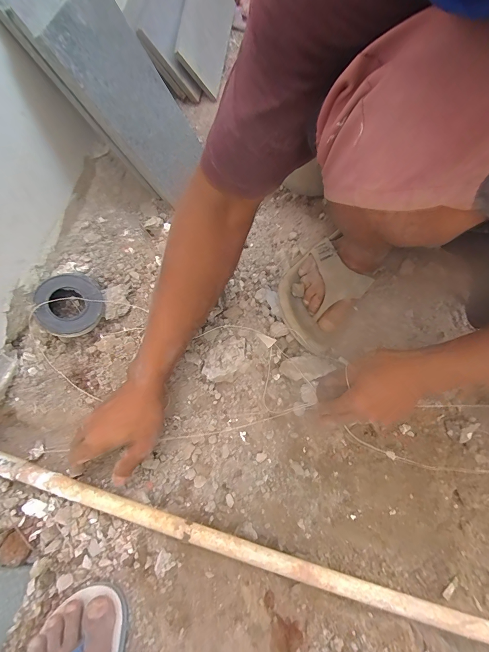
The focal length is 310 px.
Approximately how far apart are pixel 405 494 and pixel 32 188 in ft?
2.293

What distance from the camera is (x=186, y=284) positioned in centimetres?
34.7

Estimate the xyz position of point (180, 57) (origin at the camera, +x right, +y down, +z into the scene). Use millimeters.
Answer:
(-122, -528, 595)

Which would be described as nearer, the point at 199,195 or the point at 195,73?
the point at 199,195

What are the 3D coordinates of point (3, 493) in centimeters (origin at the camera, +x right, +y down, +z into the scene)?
(-32.5, 22.5, 45.0)

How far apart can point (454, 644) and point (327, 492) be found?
0.769ft

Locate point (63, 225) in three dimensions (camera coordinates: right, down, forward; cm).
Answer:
(-28.3, -16.1, 50.2)

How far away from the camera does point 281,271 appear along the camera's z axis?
1.788 feet

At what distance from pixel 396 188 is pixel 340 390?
0.299 meters

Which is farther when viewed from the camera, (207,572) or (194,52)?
(194,52)

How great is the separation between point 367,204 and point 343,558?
0.477 m

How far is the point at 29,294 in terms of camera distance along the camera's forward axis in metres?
0.452

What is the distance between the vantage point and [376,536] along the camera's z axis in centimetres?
44.9

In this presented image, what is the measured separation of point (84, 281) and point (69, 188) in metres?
0.168

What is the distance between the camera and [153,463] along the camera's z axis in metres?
0.472

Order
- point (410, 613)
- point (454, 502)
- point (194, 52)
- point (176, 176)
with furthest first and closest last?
point (194, 52) → point (176, 176) → point (454, 502) → point (410, 613)

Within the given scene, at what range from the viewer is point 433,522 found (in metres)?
0.429

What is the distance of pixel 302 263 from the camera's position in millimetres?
522

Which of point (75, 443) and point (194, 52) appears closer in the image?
point (75, 443)

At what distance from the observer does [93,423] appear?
0.392 metres

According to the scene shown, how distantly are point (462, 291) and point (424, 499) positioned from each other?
14.56 inches

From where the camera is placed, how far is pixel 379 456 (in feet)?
1.480

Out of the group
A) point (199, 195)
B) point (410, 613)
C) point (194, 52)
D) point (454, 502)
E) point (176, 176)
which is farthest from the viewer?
point (194, 52)
